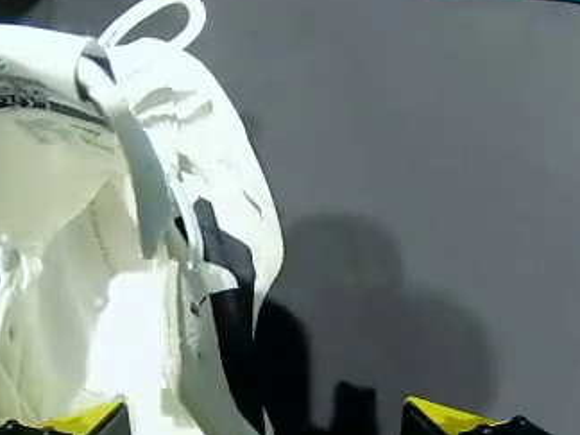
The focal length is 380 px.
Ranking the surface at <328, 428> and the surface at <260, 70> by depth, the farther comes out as the surface at <260, 70>.
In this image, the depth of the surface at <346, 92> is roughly 23.2 centimeters.
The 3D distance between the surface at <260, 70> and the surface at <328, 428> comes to 21.7 centimeters.
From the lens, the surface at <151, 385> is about 16.9 centimeters away.
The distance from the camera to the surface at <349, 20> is 25.3 centimeters.
